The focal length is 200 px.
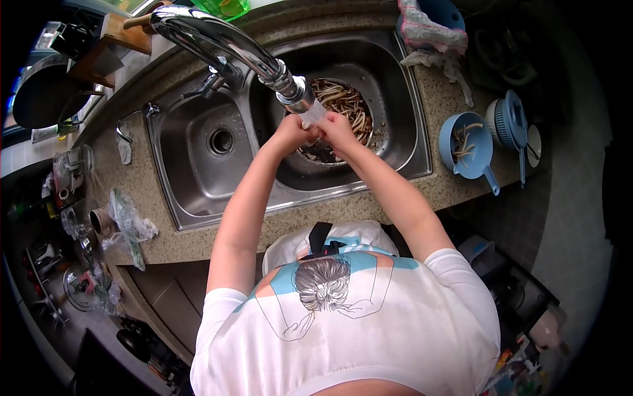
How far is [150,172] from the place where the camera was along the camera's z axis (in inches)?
19.02

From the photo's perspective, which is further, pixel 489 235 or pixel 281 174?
pixel 489 235

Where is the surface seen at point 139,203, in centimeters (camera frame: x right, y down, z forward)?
(-58.1, 3.4, 51.7)

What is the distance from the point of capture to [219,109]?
59.9cm

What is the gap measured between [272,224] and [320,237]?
0.578 feet

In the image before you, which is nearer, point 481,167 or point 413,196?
point 413,196

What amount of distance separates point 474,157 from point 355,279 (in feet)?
1.629

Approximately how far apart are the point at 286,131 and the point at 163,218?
0.483 metres

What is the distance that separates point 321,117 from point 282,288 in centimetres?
35.4

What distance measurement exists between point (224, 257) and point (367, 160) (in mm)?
307

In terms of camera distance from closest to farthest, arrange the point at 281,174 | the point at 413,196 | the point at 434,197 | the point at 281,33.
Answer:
the point at 413,196 → the point at 281,33 → the point at 434,197 → the point at 281,174

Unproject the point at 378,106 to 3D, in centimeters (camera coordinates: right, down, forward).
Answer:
(23.3, -29.4, 61.7)

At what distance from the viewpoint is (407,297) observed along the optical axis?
0.181 meters

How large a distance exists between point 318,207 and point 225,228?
0.248 meters

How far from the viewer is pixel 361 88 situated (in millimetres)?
614

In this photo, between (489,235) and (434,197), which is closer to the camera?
(434,197)

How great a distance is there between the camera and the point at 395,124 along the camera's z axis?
0.624 metres

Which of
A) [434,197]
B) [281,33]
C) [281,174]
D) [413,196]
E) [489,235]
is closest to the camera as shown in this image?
[413,196]

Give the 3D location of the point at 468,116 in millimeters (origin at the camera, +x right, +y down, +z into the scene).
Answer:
(414, -200, 382)

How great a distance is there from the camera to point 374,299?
189 millimetres

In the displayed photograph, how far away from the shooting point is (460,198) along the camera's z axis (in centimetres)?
48.4

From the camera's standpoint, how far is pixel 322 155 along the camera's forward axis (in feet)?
1.847

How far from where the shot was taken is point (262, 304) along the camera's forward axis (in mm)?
196
